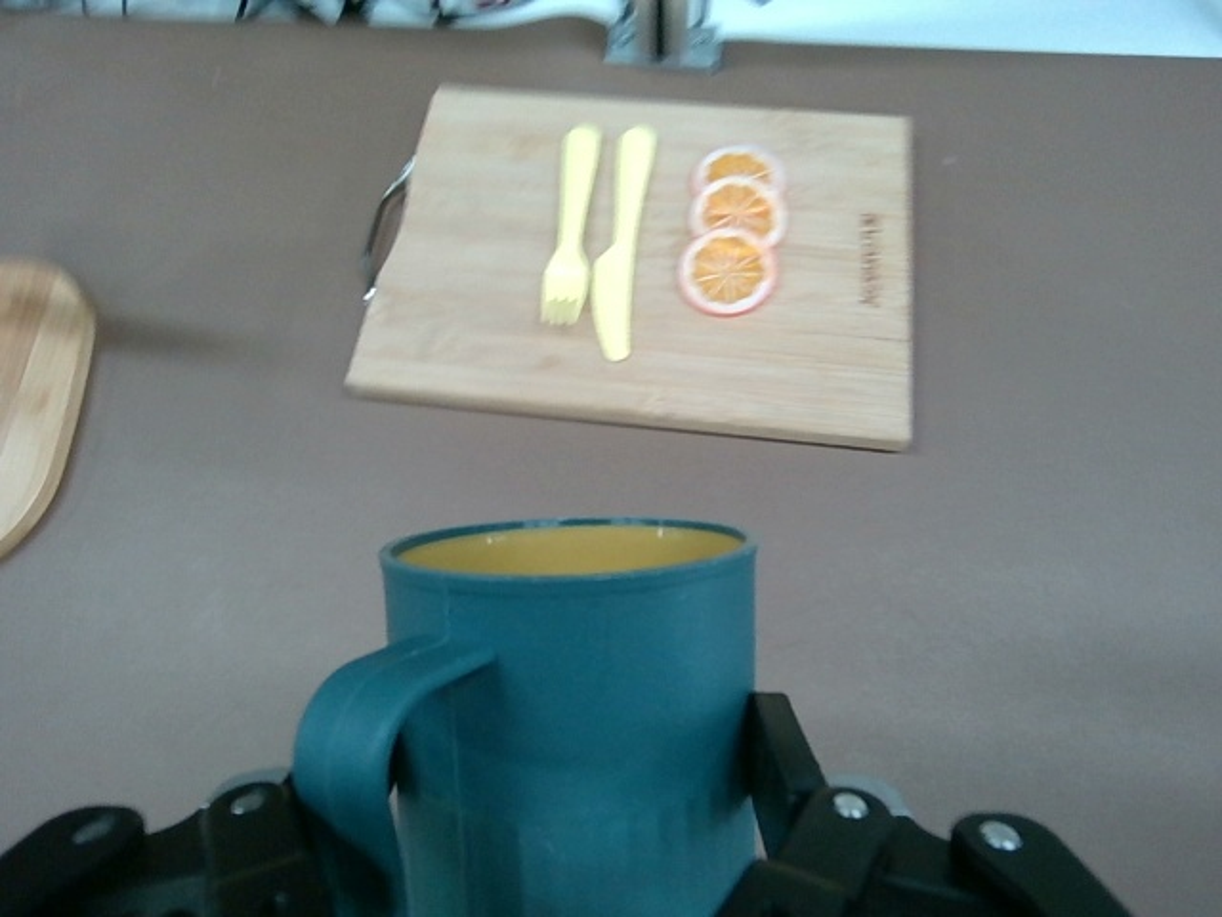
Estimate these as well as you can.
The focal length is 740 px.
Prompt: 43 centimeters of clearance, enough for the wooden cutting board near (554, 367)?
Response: yes

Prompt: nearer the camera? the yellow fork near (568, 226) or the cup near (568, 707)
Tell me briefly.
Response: The closer one is the cup.

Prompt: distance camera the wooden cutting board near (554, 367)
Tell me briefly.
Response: I'd estimate 43.5 centimeters.

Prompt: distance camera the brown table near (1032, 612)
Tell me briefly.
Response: The brown table near (1032, 612) sits about 38.3 centimeters away.

